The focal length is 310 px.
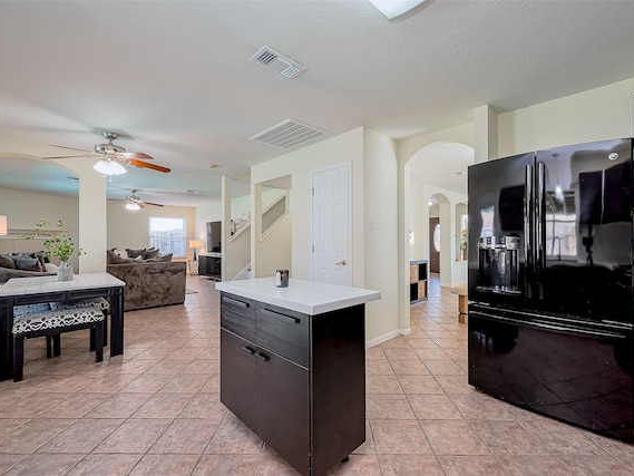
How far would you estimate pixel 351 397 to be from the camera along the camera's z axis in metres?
1.68

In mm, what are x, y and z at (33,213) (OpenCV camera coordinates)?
(-7848, -684, 8765)

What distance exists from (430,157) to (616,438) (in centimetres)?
387

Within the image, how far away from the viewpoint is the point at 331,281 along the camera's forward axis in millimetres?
3864

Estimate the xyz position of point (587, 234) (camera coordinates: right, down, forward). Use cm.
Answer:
(176, -2, 194)

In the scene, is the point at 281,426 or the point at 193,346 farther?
the point at 193,346

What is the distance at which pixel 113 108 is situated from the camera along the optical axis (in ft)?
10.1

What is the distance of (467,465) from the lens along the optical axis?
167 cm

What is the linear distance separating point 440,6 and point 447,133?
2.08 m

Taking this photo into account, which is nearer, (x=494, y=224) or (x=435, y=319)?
(x=494, y=224)

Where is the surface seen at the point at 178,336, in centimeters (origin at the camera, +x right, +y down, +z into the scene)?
(-177, 126, 401)

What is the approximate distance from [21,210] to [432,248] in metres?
12.6

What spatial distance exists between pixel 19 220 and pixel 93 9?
30.8 ft

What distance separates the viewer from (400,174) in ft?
13.4

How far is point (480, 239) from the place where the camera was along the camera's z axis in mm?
2461

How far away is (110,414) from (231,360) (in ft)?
3.27

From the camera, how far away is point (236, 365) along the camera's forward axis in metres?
2.02

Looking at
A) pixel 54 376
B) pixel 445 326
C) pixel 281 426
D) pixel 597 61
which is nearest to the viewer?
pixel 281 426

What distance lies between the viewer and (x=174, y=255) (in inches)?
475

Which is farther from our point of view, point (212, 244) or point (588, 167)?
point (212, 244)

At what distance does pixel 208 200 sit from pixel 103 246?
6059 millimetres

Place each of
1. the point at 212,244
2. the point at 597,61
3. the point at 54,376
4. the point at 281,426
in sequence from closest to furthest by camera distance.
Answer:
the point at 281,426
the point at 597,61
the point at 54,376
the point at 212,244

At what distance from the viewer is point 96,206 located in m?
4.49
